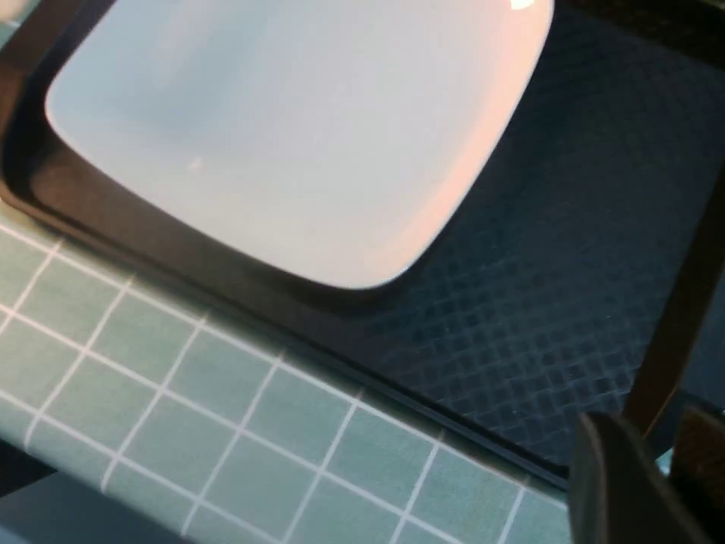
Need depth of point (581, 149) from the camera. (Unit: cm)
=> 39.6 centimeters
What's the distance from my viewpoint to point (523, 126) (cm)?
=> 40.3 centimeters
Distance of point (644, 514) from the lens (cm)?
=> 7.9 centimeters
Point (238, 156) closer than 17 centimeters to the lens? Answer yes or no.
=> no
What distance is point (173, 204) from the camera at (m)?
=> 0.384 meters
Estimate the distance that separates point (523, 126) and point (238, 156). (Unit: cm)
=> 16.8 centimeters
